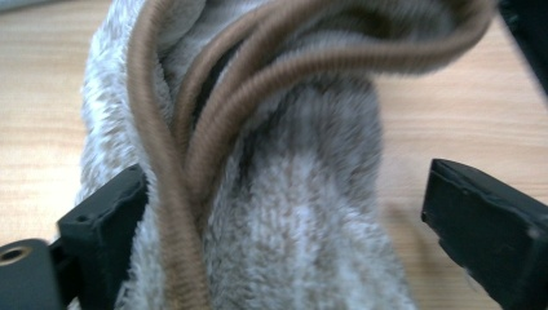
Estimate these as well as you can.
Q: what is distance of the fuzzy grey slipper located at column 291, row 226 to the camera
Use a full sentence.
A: Measured from the camera, the fuzzy grey slipper located at column 291, row 226 is 71 mm away.
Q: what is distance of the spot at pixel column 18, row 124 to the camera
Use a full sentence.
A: Measured from the camera, the spot at pixel column 18, row 124 is 124 mm away.
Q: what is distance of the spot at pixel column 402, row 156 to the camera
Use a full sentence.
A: Measured from the camera, the spot at pixel column 402, row 156 is 117 mm away.
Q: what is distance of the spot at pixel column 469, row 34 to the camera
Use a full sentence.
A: Measured from the camera, the spot at pixel column 469, row 34 is 69 mm away.
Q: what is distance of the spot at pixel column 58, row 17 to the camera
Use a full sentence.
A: Measured from the camera, the spot at pixel column 58, row 17 is 157 mm away.
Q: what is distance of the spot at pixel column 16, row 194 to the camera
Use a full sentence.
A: Measured from the camera, the spot at pixel column 16, row 194 is 109 mm away.
